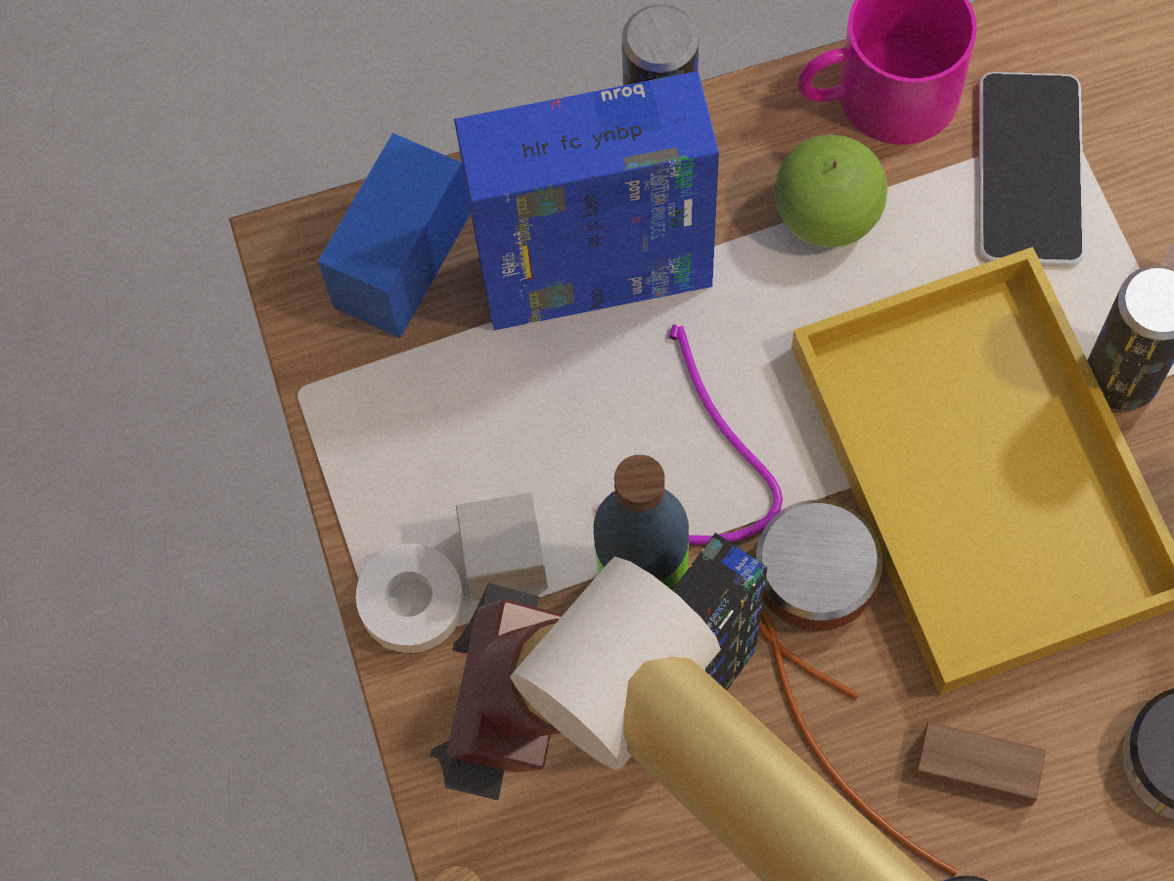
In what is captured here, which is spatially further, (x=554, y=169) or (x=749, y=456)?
(x=749, y=456)

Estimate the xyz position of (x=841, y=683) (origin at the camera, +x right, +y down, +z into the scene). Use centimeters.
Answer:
(17.1, 16.3, 152.3)

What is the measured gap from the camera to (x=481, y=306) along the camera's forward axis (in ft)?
5.352

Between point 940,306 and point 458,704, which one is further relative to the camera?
point 940,306

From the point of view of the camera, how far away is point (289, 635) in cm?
244.2

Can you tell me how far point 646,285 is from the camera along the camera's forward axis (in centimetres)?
160.2

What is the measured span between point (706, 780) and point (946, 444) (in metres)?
0.556

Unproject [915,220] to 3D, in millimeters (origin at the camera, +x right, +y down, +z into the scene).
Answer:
(238, -159, 1641)

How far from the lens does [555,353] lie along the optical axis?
5.295ft

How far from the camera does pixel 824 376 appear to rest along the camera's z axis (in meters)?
1.566

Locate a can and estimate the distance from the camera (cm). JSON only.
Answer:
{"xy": [1137, 340], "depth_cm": 147.4}

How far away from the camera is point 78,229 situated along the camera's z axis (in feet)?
8.600

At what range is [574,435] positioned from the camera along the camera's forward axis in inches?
62.67

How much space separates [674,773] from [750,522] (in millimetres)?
489

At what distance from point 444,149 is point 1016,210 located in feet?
3.707

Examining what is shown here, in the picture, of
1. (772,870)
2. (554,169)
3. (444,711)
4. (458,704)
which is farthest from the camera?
(444,711)

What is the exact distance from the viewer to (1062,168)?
164.3 centimetres

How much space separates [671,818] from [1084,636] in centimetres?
30.0
